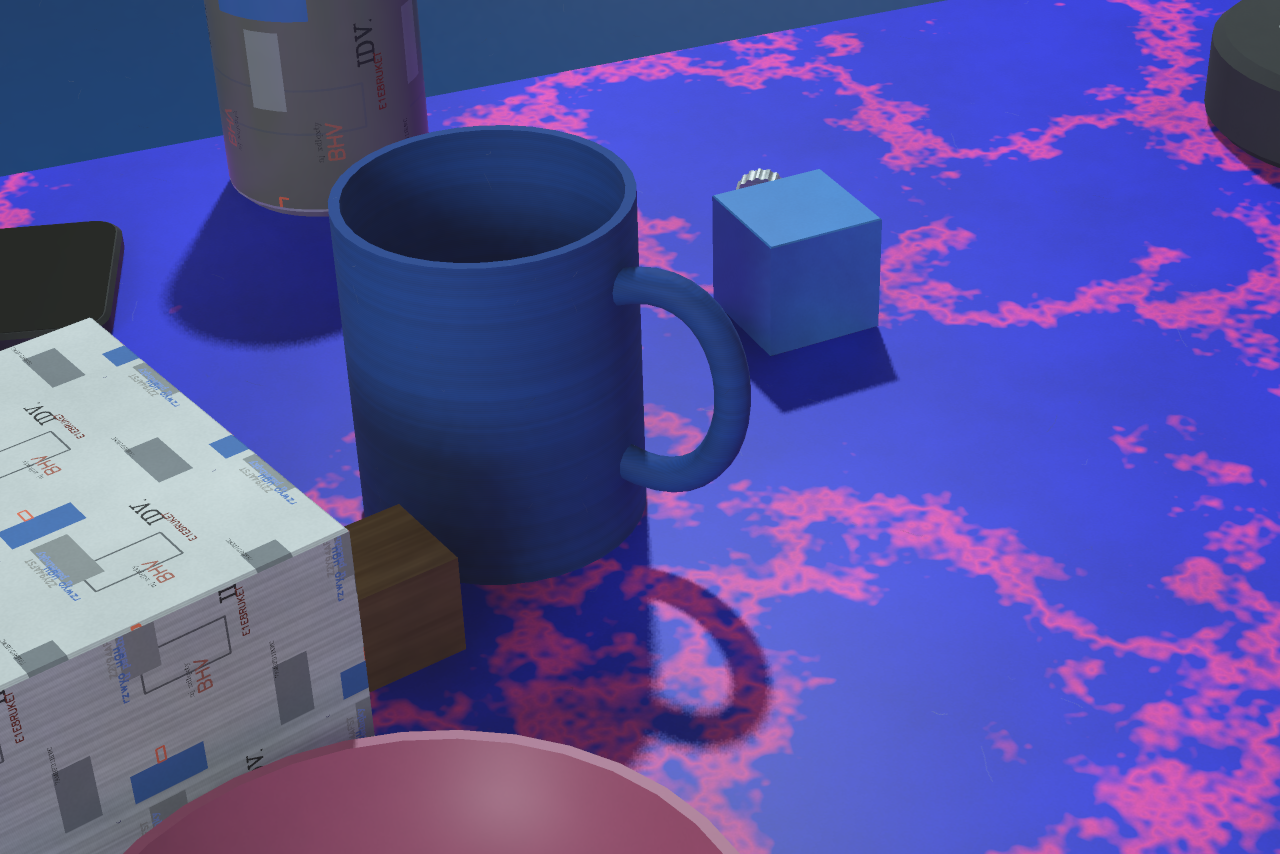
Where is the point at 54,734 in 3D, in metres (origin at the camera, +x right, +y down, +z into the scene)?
(-0.124, 0.065, 0.471)

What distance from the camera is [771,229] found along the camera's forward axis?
69.7 centimetres

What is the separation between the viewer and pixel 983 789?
54.1 cm

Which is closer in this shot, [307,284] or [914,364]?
[914,364]

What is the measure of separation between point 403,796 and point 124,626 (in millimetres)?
77

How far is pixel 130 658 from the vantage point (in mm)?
475

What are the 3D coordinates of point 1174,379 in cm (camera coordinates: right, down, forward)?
(16.6, -1.5, 69.2)

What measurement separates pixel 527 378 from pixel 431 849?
0.435ft

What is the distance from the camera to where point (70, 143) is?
2.65 m

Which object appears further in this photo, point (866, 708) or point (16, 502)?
point (866, 708)

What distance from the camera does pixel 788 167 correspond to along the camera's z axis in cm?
81.9

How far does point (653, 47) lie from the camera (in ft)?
9.29

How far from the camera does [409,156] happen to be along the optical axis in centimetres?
62.1

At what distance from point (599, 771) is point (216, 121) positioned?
7.518ft

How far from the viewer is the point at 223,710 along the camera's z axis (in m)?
0.50

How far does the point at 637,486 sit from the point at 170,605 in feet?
0.60
